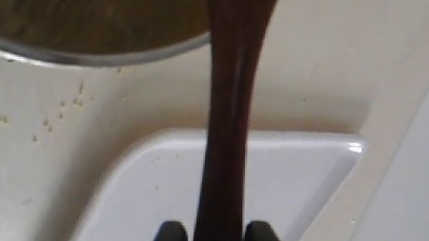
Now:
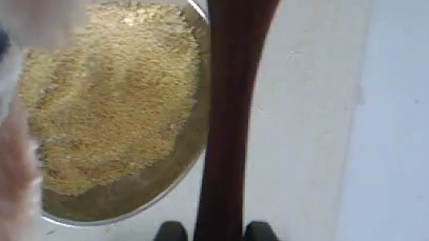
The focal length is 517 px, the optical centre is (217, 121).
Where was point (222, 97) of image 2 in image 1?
moved
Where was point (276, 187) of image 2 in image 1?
[384, 25]
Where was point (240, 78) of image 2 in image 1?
moved
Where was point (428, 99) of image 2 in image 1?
out of view
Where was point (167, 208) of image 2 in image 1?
hidden
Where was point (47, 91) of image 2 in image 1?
out of view
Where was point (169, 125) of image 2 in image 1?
out of view
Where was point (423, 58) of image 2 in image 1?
out of view
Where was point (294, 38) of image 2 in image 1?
out of view
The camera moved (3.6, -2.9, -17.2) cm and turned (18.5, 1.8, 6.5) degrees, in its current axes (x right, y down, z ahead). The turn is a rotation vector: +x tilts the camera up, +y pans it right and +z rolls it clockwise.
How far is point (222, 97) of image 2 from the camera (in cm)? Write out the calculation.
Same point in image 1: it moved, so can't triangulate
Depth ≈ 10.5 cm
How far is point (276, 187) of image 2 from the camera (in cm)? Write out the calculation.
Same point in image 1: (384, 25)
Lens distortion: small
With the camera's turn undone = (384, 25) rotated by (-18.5, -1.8, -6.5) degrees = (362, 176)
Parallax in x = 362 - 276 = 86 px
Pixels from centre = 362 - 217 = 145 px
Depth = (focal length × move right - pixels from centre × move ahead) / parallax = (517 × 3.6 - 145 × (-17.2)) / 86 = (1861.2 - (-2494)) / 86 = 4355.2 / 86 = 50.6 cm
